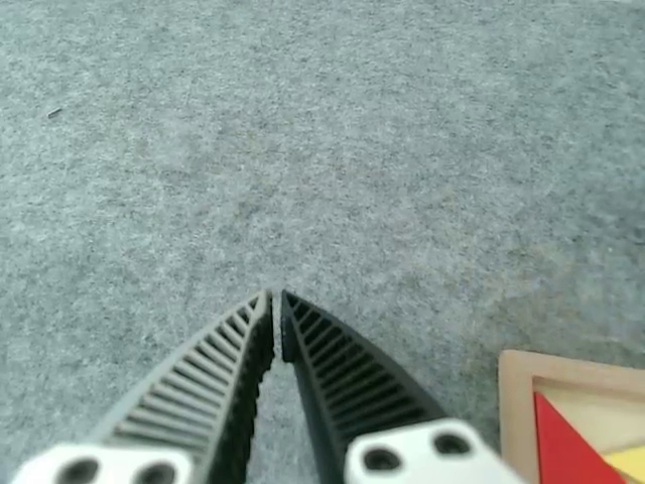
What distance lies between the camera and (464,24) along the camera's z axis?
12.26 inches

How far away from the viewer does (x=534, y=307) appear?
197 millimetres

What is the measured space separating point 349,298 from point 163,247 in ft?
0.304

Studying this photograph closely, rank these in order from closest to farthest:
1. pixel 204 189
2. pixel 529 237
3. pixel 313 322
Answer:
pixel 313 322, pixel 529 237, pixel 204 189

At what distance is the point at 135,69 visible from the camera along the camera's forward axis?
294mm

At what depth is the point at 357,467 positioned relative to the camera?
0.069m

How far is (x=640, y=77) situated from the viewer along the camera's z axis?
278 millimetres

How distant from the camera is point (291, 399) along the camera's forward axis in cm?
17.8

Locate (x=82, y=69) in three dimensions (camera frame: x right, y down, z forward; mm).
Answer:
(-156, -114, 296)

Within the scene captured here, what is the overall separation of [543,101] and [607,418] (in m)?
0.180

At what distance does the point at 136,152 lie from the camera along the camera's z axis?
9.97 inches

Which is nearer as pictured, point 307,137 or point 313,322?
point 313,322

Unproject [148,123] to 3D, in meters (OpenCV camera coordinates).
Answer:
(-0.101, -0.070, 0.266)

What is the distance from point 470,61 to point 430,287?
167 mm

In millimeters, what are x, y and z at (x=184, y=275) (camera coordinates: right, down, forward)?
(-63, 14, 210)

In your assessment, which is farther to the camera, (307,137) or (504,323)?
(307,137)

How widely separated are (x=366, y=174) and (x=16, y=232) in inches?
7.01

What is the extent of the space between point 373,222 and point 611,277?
0.109 m

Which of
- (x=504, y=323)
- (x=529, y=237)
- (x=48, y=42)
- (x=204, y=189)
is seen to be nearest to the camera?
(x=504, y=323)

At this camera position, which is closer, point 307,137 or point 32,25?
point 307,137

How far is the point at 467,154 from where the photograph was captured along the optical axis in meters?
0.246

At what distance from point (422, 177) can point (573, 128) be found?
9.4cm

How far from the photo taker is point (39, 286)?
0.686ft
